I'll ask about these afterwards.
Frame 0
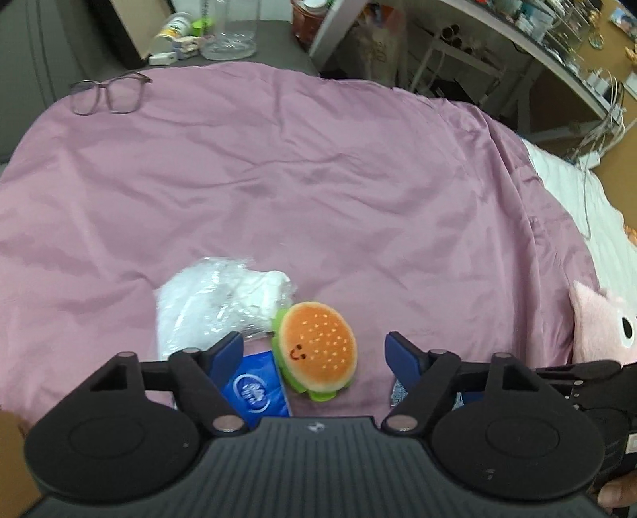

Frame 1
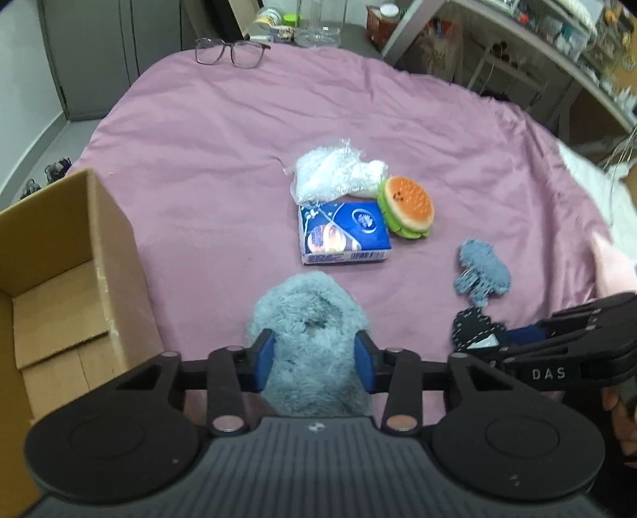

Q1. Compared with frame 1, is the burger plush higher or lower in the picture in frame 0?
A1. lower

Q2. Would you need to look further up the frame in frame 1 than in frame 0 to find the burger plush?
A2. yes

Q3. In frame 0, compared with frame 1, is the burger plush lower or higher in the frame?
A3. lower

